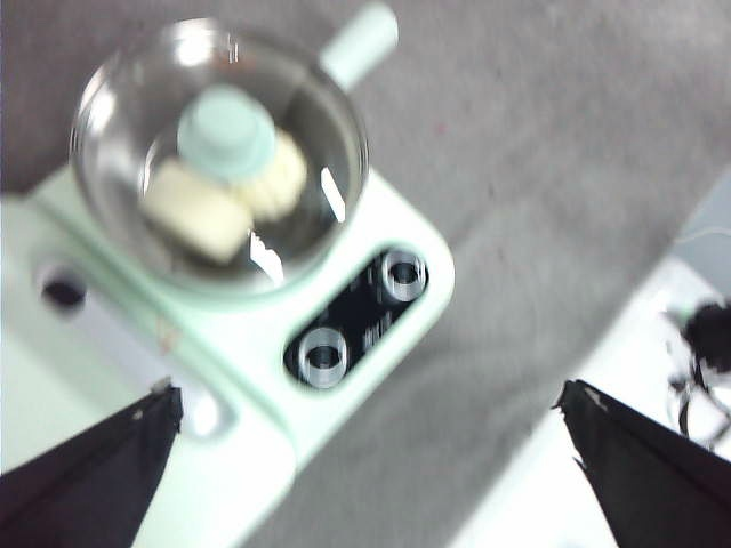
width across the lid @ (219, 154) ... 15.2cm
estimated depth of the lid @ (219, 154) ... 25.4cm
